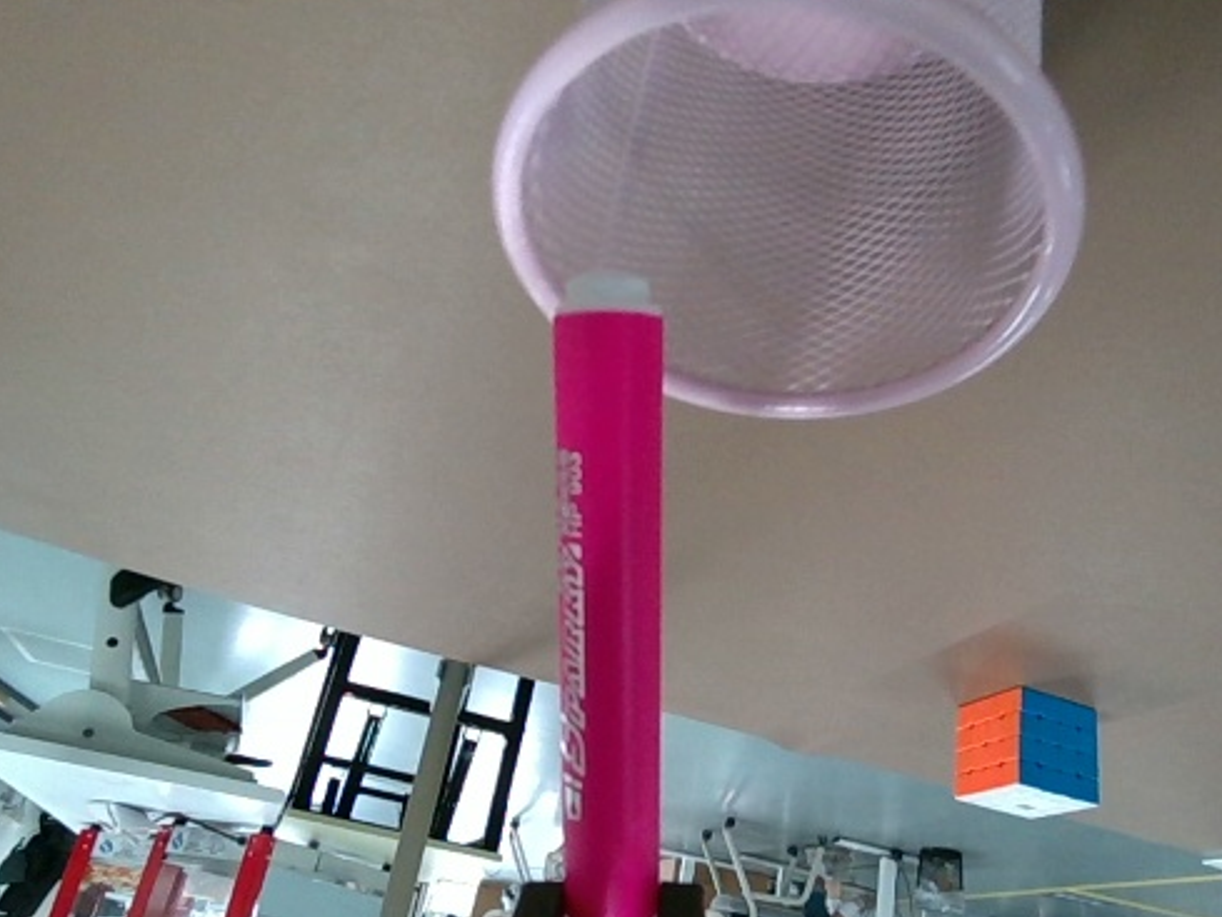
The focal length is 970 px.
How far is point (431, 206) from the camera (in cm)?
28.0
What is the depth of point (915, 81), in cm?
20.4
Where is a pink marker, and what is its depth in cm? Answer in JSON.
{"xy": [608, 688], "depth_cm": 13.2}
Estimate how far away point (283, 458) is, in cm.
43.4
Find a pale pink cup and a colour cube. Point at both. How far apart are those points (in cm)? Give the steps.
Pale pink cup: at (793, 201), depth: about 19.9 cm
Colour cube: at (1025, 750), depth: about 54.8 cm
Offset across the image: about 25.0 cm
Depth offset = 54.8 - 19.9 = 34.9 cm
Distance = sqrt(offset across the image^2 + depth offset^2) = sqrt(25.0^2 + 34.9^2) = 42.9 cm
